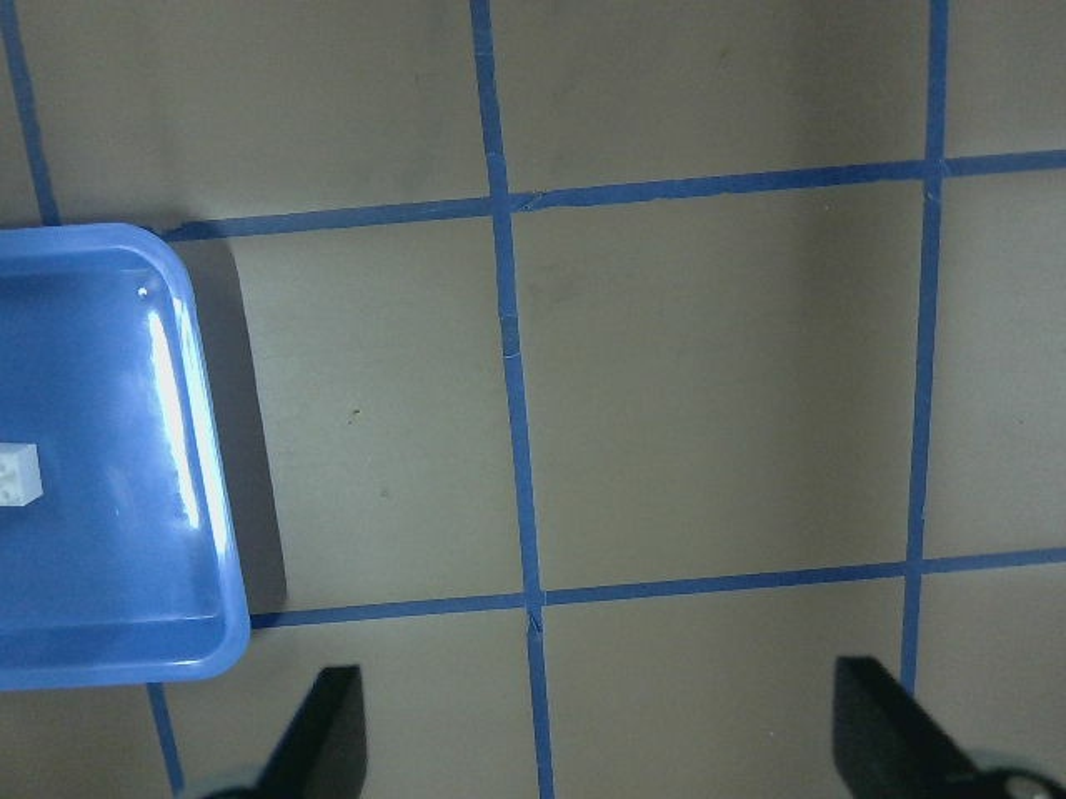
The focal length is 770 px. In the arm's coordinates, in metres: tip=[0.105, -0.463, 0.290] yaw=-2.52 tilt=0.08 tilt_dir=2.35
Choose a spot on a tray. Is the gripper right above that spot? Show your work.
Tray: at (100, 500)
Where the gripper would land: (551, 404)
Offset right in the picture ≈ -0.270 m
Offset up in the picture ≈ -0.052 m
Picture right, in the arm's axes = (cos(yaw), sin(yaw)) = (cos(-2.52), sin(-2.52)) = (-0.813, -0.582)
Picture up, in the arm's axes = (-sin(yaw), cos(yaw)) = (0.582, -0.813)
Move = offset right * picture right + offset up * picture up = -0.270 * (-0.813, -0.582) + (-0.052) * (0.582, -0.813) = (0.189, 0.199) m
Target = tip + move = (0.105, -0.463) + (0.189, 0.199) = (0.294, -0.264) m
Distance to move = sqrt(0.189^2 + 0.199^2) = 0.274 m
Lined up (within 0.02 m)? 0.274 >= 0.02, so no
